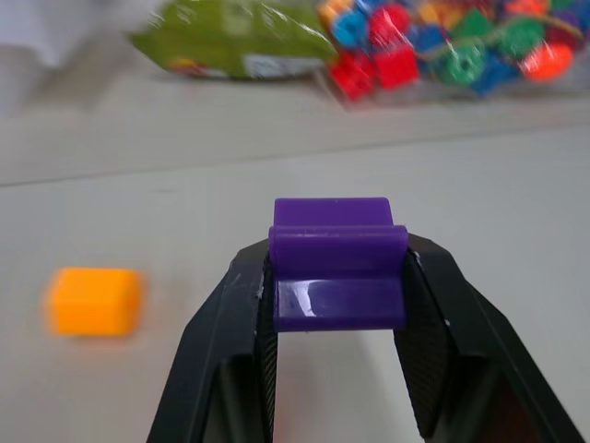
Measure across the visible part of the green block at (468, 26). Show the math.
Physical span ≈ 2.0 cm
Edges: (462, 20), (478, 36)
Apparent span = √((478 - 462)² + (36 - 20)²) = 23 px
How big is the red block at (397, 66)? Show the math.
Physical span ≈ 3.4 cm
Edges: (377, 73), (416, 61)
Apparent span = √((416 - 377)² + (73 - 61)²) = 41 px
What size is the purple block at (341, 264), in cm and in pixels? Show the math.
Physical span ≈ 2.9 cm
Edges: (272, 265), (402, 264)
Apparent span = √((402 - 272)² + (265 - 264)²) = 130 px
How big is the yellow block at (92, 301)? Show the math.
Physical span ≈ 2.8 cm
Edges: (92, 335), (94, 268)
Apparent span = √((94 - 92)² + (335 - 268)²) = 67 px
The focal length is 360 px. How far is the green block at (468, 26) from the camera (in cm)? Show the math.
Distance from the camera = focal length × physical span / apparent span = 360 × 2.0 / 23 = 31.3 cm
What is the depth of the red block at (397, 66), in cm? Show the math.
Distance from the camera = focal length × physical span / apparent span = 360 × 3.4 / 41 = 29.9 cm
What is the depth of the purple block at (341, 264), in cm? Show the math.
Distance from the camera = focal length × physical span / apparent span = 360 × 2.9 / 130 = 8.0 cm
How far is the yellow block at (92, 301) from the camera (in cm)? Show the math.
Distance from the camera = focal length × physical span / apparent span = 360 × 2.8 / 67 = 15.0 cm
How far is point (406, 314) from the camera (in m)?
0.077
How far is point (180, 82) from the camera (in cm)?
34.4
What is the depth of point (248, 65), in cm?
32.4
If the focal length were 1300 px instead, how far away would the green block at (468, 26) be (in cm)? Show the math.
Distance from the camera = focal length × physical span / apparent span = 1300 × 2.0 / 23 = 113.0 cm
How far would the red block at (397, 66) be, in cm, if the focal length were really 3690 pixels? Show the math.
Distance from the camera = focal length × physical span / apparent span = 3690 × 3.4 / 41 = 306.0 cm
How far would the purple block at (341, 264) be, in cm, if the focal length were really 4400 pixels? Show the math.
Distance from the camera = focal length × physical span / apparent span = 4400 × 2.9 / 130 = 98.2 cm
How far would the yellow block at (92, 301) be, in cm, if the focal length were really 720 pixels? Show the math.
Distance from the camera = focal length × physical span / apparent span = 720 × 2.8 / 67 = 30.1 cm
